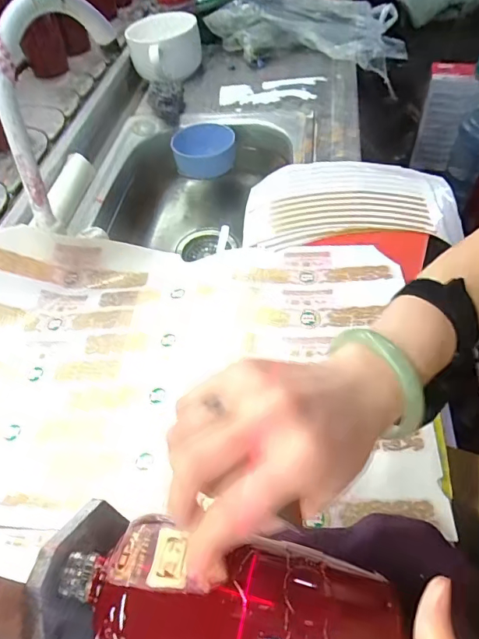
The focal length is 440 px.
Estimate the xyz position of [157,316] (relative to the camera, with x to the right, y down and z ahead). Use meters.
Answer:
(-0.093, -0.003, 0.507)

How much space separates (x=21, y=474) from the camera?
408 millimetres

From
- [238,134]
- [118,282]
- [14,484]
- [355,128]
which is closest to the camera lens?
[14,484]

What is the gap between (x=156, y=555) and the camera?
0.233 meters

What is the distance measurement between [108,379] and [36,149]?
48.9cm

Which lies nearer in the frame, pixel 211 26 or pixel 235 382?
pixel 235 382

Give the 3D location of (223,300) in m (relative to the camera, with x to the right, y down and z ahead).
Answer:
(-0.019, -0.022, 0.503)

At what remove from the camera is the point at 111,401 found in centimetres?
45.0

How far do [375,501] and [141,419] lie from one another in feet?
0.738

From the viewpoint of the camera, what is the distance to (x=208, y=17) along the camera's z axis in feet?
3.126

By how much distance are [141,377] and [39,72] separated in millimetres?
816

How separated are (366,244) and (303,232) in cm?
8.1

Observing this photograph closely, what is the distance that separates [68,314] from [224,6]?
781mm

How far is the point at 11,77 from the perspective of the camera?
417 mm

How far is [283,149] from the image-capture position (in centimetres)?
80.1

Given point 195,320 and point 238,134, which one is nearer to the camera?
point 195,320

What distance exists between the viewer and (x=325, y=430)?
0.674 ft

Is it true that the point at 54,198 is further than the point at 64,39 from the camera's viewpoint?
No

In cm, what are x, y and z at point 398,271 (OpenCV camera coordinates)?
(18.4, -5.6, 51.4)

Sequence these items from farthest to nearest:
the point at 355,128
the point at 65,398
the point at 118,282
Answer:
1. the point at 355,128
2. the point at 118,282
3. the point at 65,398

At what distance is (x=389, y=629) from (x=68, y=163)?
73.5cm

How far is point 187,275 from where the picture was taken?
546 mm

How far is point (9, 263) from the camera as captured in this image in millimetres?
508
